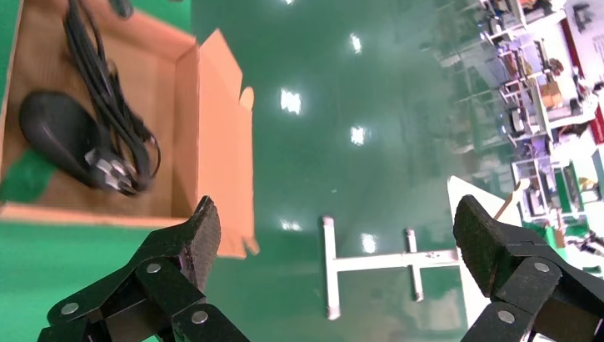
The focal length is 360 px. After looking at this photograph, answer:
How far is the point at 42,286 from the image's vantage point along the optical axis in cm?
34.0

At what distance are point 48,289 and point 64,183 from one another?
105 millimetres

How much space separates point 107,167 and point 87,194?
3.5cm

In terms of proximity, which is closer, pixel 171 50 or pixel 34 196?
pixel 34 196

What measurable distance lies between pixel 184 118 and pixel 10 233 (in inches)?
9.00

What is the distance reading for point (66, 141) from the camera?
373mm

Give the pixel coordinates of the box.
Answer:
(207, 138)

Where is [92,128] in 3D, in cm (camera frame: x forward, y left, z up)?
(40.1, 22.7, 4.6)

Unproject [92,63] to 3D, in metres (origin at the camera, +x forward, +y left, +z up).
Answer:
(0.415, 0.234, 0.119)

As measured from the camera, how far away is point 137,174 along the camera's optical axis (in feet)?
1.418

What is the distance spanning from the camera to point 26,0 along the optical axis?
394 millimetres

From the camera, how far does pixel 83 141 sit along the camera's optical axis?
387 millimetres

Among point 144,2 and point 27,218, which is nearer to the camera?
point 27,218

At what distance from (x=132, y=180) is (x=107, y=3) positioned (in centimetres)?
21.5

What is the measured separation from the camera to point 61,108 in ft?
1.240

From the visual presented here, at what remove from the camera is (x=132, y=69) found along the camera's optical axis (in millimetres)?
470

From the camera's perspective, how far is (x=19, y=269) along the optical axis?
13.00 inches
